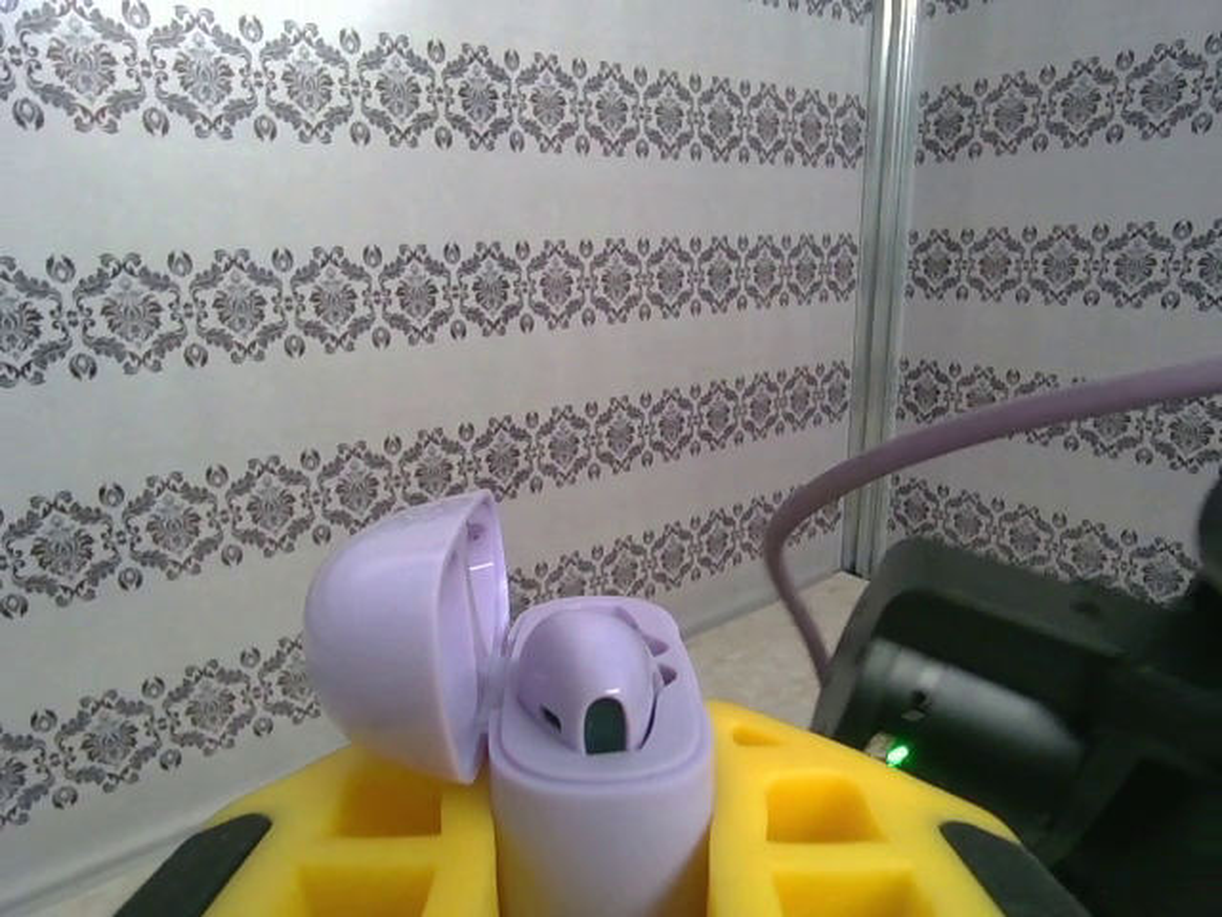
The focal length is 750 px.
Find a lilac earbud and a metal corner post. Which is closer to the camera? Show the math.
Lilac earbud: pixel (587, 667), depth ≈ 6.3 cm
Metal corner post: pixel (867, 339), depth ≈ 83.1 cm
Depths: 6.3 < 83.1
Closer: lilac earbud
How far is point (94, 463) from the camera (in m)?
0.45
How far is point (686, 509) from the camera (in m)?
0.74
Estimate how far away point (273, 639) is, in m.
0.53
